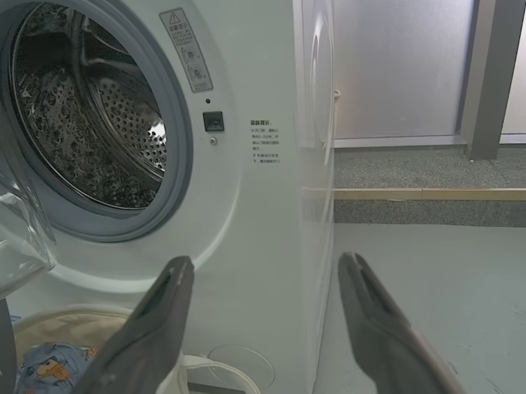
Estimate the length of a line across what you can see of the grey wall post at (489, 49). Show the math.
Real size ≈ 14.5 cm
Opposite edges: (468, 46), (516, 53)
Size in the image = sqrt((516 - 468)^2 + (53 - 46)^2) = 49 px
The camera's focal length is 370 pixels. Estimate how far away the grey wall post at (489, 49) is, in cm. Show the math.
Distance = focal length * real size / size in the image = 370 * 14.5 / 49 = 109.5 cm
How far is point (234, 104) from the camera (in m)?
0.40
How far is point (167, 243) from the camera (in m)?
0.52
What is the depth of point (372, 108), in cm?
133.8
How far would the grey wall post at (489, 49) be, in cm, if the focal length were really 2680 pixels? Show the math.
Distance = focal length * real size / size in the image = 2680 * 14.5 / 49 = 793.1 cm
